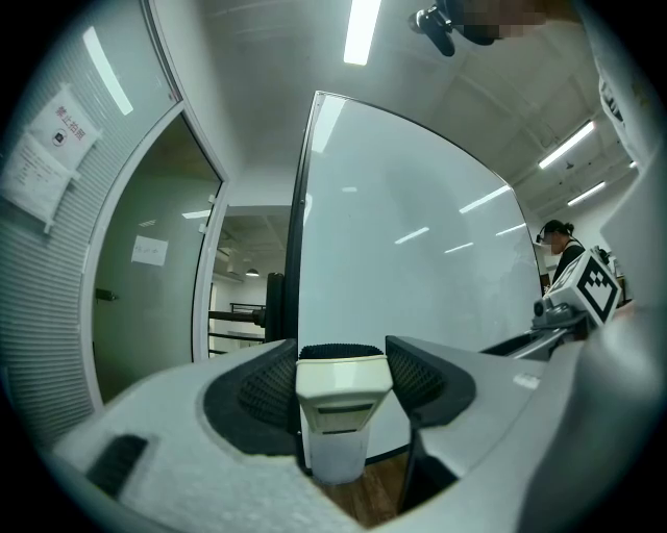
farthest of the surface at [215, 162] and the surface at [455, 195] ... The surface at [215, 162]
farthest of the surface at [253, 189] and the surface at [472, 249] ... The surface at [253, 189]
farthest of the surface at [292, 218] and the surface at [405, 138] ... The surface at [405, 138]
the surface at [249, 255] observed depth ... 4010 millimeters
straight-line distance the surface at [472, 249] to the surface at [253, 189] ... 1935 millimeters
distance the surface at [249, 255] to the surface at [292, 218] ... 4450 millimeters
distance between the surface at [455, 195] and the surface at [215, 162] ... 1819 millimeters
